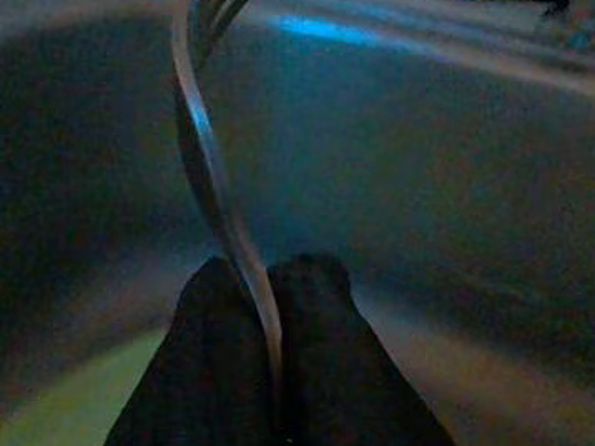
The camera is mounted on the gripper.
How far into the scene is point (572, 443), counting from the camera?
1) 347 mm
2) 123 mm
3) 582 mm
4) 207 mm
1
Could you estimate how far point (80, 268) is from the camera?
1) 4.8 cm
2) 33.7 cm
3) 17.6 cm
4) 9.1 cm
2
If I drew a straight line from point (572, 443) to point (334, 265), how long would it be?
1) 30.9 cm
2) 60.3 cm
1
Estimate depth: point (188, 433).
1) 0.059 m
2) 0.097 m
1
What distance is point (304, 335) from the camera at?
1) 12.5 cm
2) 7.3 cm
2
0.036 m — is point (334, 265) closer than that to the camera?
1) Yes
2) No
2
